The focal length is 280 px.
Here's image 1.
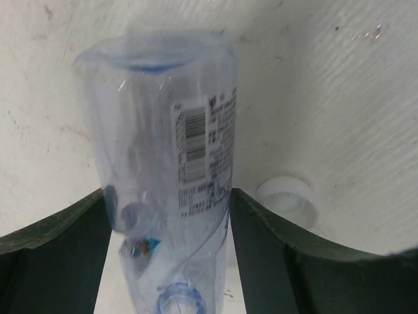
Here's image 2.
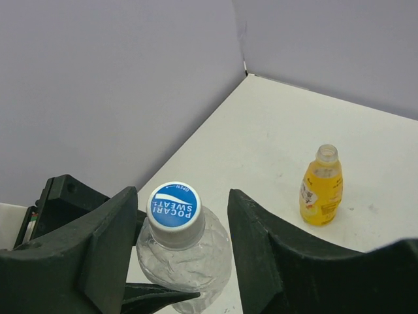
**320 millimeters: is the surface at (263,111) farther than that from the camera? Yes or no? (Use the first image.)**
No

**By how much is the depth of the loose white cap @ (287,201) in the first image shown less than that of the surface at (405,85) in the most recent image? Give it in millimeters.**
502 millimeters

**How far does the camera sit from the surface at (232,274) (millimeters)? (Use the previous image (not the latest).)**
199 millimeters

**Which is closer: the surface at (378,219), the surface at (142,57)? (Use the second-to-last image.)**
The surface at (142,57)

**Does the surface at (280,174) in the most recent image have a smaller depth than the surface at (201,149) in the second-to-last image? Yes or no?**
No

